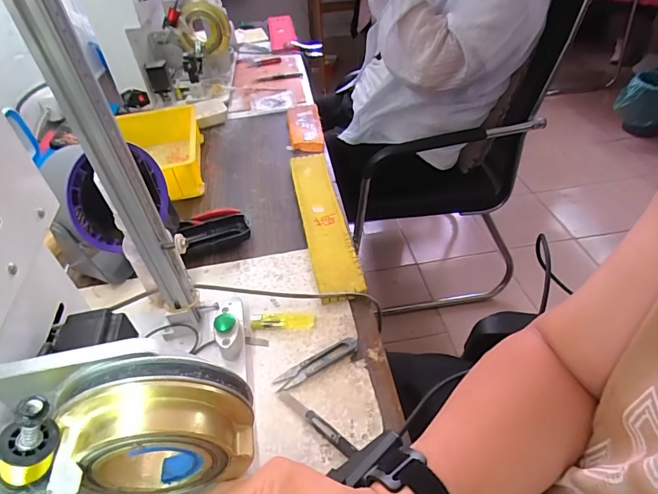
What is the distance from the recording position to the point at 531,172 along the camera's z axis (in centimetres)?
177.4

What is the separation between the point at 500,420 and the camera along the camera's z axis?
1.079 feet

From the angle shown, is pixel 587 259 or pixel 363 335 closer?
pixel 363 335

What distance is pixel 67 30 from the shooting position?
0.917 feet

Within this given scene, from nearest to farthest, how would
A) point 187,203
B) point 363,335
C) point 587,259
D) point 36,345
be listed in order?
1. point 36,345
2. point 363,335
3. point 187,203
4. point 587,259

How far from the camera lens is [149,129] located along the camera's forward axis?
773 mm

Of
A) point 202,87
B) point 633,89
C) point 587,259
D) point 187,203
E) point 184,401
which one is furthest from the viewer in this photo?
point 633,89

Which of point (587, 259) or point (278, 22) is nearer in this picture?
point (278, 22)

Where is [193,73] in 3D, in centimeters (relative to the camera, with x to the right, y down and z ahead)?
(-29.4, -37.6, 89.0)

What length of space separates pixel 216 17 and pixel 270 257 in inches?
23.09

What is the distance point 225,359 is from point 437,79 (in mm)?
665

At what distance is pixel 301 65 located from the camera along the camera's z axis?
1099mm

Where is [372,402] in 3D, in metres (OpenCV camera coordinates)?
(0.046, 0.162, 0.431)

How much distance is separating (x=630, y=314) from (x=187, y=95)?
92.1 centimetres

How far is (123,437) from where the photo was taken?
0.744 feet

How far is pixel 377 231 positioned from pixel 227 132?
941 mm

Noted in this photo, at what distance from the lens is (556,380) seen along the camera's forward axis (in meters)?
0.33

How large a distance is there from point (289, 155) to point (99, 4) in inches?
17.24

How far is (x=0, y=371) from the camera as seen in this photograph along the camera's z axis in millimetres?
242

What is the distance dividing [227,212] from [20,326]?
34.7 centimetres

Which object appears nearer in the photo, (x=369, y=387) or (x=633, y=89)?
(x=369, y=387)

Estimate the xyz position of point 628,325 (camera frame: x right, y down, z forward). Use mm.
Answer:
(204, 53, 279)

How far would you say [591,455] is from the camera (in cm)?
32.0
